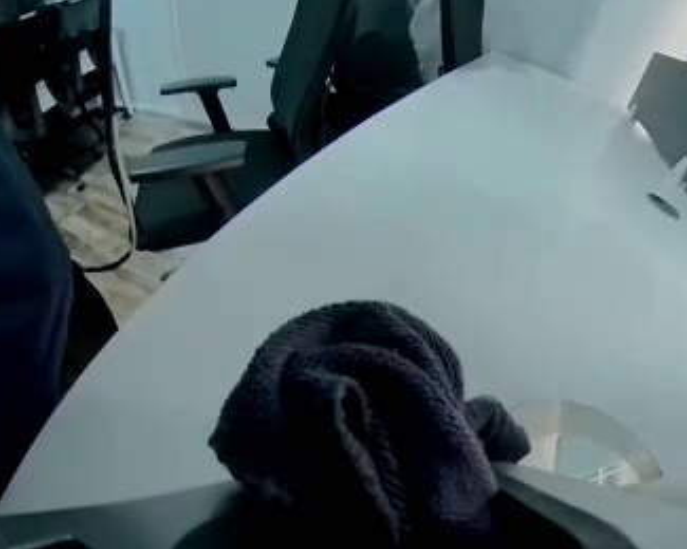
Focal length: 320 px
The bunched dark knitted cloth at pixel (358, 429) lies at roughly 0.07 m from the camera.
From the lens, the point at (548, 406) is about 0.16 m away.
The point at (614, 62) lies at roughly 0.91 m from the camera.
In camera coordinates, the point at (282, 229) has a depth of 0.27 m.
